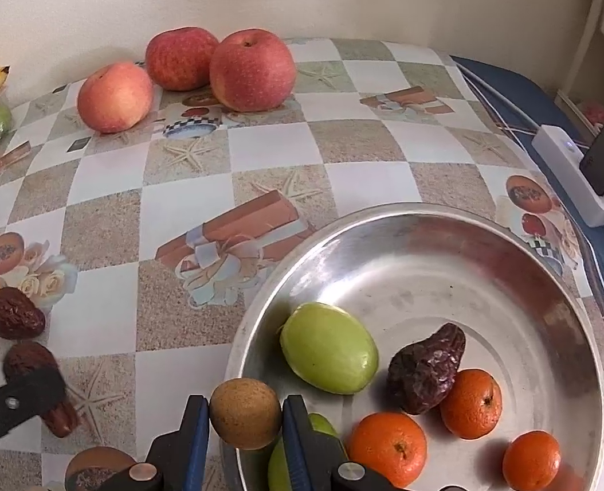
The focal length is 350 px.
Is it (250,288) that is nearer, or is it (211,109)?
(250,288)

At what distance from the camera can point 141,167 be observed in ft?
0.806

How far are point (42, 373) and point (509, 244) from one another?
0.263 metres

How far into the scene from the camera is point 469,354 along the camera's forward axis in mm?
186

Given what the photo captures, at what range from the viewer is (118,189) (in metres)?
0.233

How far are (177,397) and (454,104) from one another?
1.220 ft

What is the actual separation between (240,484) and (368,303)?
120 millimetres

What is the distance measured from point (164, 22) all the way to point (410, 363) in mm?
427

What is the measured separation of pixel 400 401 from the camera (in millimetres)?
148

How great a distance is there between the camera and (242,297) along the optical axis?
19.5cm

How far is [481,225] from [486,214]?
1.86 inches

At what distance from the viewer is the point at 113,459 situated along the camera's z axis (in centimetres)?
13.8

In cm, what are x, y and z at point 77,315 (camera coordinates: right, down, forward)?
(-13.8, 3.9, 18.3)

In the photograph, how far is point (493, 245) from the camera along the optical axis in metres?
0.200

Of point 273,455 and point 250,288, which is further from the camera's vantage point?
point 250,288

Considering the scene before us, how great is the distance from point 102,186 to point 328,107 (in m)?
0.202

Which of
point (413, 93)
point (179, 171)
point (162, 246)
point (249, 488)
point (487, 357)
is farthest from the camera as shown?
point (413, 93)

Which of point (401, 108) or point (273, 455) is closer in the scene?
point (273, 455)

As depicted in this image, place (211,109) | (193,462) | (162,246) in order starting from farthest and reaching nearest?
(211,109) > (162,246) > (193,462)

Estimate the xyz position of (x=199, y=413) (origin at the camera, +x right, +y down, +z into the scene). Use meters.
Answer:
(-0.030, 0.050, 0.093)

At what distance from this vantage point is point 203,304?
192 millimetres

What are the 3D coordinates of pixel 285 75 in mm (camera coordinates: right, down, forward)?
(-8, -143, 270)

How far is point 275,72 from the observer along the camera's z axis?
0.860 feet
